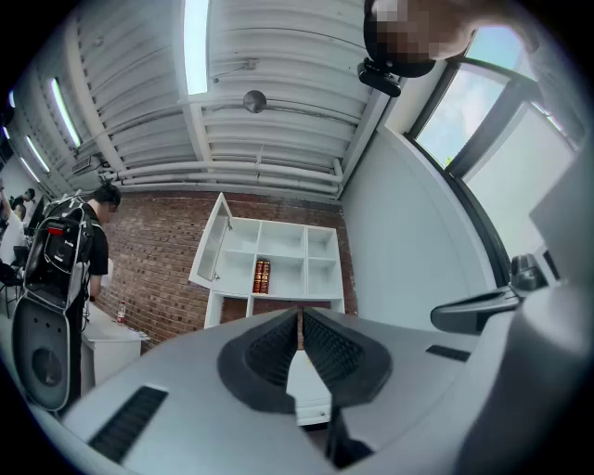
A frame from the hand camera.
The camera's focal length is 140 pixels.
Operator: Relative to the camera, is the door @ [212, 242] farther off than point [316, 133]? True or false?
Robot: False.
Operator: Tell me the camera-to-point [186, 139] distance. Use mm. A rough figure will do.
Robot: 1358
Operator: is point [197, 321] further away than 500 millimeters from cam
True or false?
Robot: True.
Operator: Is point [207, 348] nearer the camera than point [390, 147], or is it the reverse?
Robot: point [207, 348]
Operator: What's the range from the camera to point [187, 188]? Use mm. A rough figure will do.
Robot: 1657
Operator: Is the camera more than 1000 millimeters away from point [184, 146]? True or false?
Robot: True.
